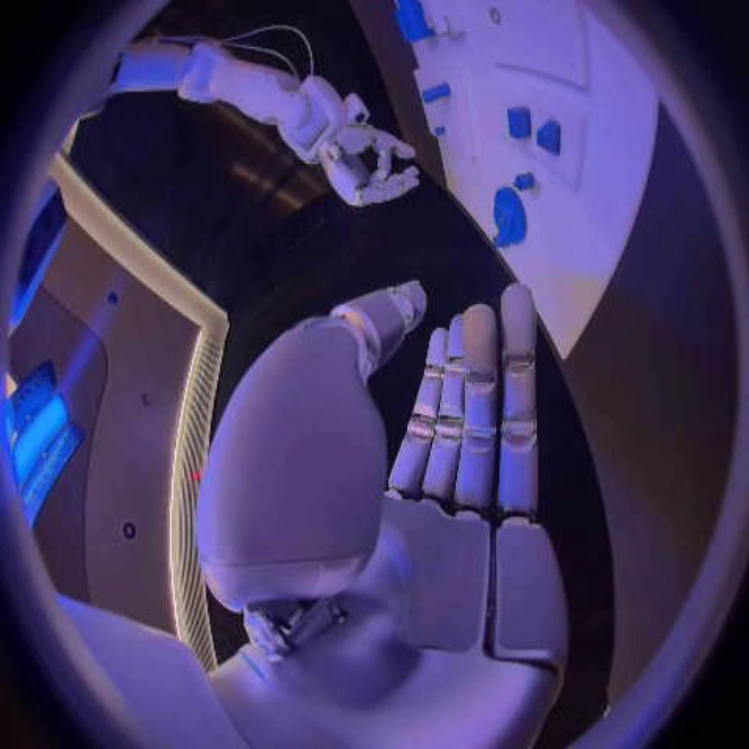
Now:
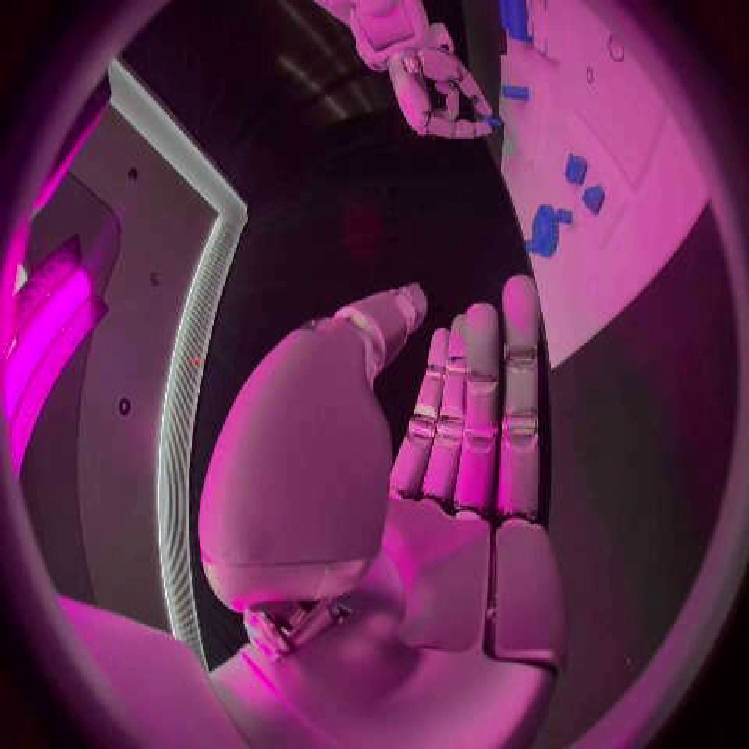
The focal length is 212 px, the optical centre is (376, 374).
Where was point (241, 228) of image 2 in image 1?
[224, 337]
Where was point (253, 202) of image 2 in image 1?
[232, 309]
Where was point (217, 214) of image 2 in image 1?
[199, 328]
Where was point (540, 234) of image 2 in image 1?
[506, 224]
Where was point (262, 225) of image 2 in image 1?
[244, 328]
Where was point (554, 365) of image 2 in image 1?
[566, 353]
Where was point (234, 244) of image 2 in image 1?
[220, 352]
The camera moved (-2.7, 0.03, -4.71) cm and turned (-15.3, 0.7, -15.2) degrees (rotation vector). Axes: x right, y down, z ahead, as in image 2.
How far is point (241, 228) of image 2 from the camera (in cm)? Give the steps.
Same point in image 1: (224, 337)
Lens distortion: too large to triangulate
Estimated depth ≈ 150.6 cm
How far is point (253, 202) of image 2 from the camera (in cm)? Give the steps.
Same point in image 1: (232, 309)
Lens distortion: too large to triangulate
Estimated depth ≈ 156.5 cm
